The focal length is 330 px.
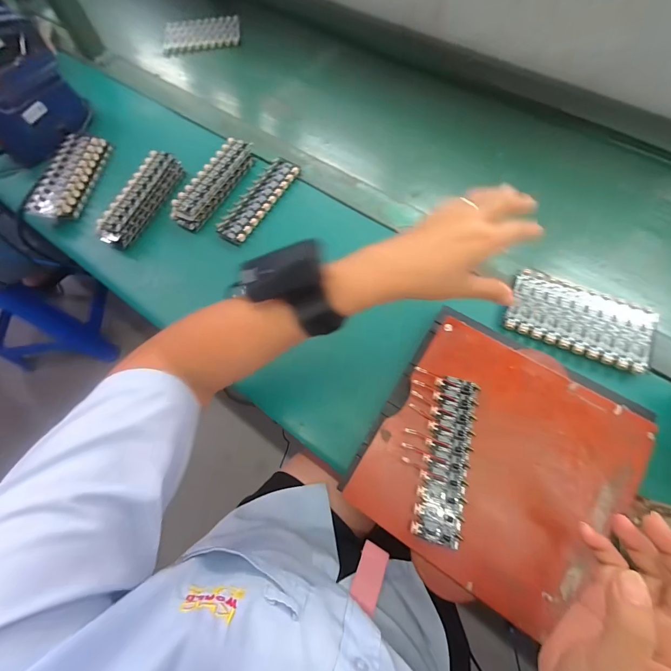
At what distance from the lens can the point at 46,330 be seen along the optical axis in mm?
1266

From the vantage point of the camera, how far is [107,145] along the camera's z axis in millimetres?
563

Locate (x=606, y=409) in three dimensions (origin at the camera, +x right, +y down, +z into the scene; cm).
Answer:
(27.7, 7.5, 33.8)

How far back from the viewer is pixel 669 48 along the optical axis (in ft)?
1.606

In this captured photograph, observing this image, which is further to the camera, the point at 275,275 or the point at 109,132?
the point at 109,132

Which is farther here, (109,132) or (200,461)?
(200,461)

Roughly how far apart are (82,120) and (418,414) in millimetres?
743

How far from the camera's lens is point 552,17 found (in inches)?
21.48

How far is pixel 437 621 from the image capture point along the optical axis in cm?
40.4

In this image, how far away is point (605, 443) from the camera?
12.82 inches

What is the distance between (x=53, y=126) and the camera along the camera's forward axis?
554 millimetres

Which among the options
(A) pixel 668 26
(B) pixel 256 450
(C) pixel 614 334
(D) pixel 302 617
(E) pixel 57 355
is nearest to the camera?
(D) pixel 302 617

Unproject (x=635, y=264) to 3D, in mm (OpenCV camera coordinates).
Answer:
(432, -102, 477)

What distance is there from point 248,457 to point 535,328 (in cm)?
70.8

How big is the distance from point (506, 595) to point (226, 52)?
97.1cm

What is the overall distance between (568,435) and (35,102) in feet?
2.854

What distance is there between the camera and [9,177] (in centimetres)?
56.1

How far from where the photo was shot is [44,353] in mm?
1294

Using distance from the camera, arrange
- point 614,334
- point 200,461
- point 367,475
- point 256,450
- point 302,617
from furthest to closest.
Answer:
point 256,450, point 200,461, point 614,334, point 367,475, point 302,617

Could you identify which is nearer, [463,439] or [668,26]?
[463,439]

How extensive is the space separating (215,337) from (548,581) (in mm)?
371

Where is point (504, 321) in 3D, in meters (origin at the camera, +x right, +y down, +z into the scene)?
(0.210, -0.018, 0.411)

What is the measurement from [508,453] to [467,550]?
9.9 centimetres
